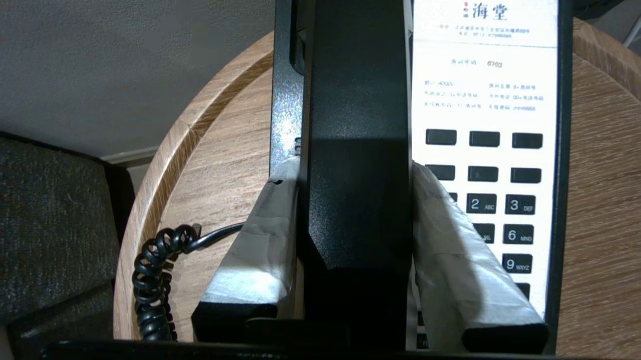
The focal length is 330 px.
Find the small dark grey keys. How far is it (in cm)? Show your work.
Position in the image: (481, 203)
Endpoints: (467, 203), (496, 204)
Size in pixels = sqrt((496 - 467)^2 + (204 - 203)^2) = 29 px
True size: about 1.5 cm
Depth = focal length * true size / size in pixels = 330 * 1.5 / 29 = 17.1 cm
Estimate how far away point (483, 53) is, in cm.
16.5
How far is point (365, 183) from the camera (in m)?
0.09
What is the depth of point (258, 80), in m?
0.22
